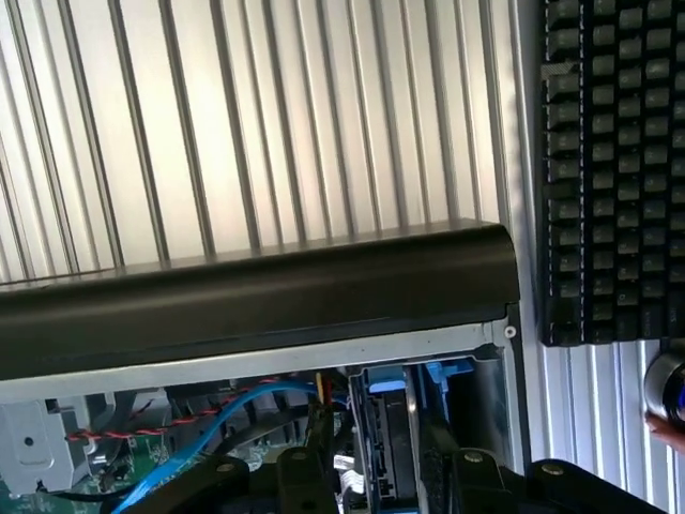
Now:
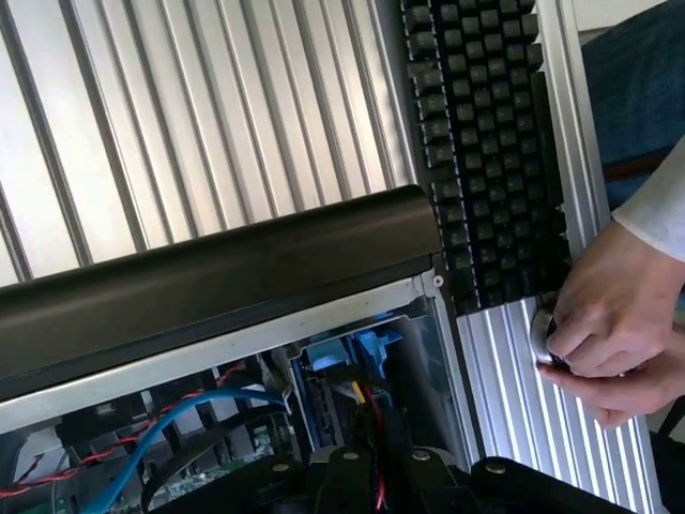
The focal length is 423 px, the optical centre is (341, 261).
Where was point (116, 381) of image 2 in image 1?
[198, 369]
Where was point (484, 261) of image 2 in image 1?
[596, 294]
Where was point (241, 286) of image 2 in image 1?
[310, 307]
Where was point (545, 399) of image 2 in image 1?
[650, 453]
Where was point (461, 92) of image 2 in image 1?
[602, 101]
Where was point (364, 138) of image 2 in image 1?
[481, 143]
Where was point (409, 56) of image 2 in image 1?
[545, 55]
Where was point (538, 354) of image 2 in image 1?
[651, 404]
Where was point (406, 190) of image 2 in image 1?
[491, 231]
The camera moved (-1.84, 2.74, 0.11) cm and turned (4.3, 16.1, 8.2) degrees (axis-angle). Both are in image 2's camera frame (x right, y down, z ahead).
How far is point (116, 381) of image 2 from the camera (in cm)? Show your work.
Same point in image 1: (198, 369)
Lens distortion: small
With the camera's turn undone = (198, 369) rotated by (-4.3, -16.1, -8.2) degrees = (65, 455)
Parallax in y = 455 - 381 = 74 px
Pixels from centre = 455 - 261 = 194 px
Depth = (focal length × move down - pixels from centre × move ahead) / parallax = (423 × 2.74 - 194 × 0.11) / 74 = (1159.02 - 21.34) / 74 = 1137.68 / 74 = 15.4 cm
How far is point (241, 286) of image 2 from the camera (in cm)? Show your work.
Same point in image 1: (310, 307)
Lens distortion: small
With the camera's turn undone = (310, 307) rotated by (-4.3, -16.1, -8.2) degrees = (194, 357)
Parallax in y = 357 - 286 = 71 px
Pixels from centre = 357 - 261 = 96 px
Depth = (focal length × move down - pixels from centre × move ahead) / parallax = (423 × 2.74 - 96 × 0.11) / 71 = (1159.02 - 10.56) / 71 = 1148.46 / 71 = 16.2 cm
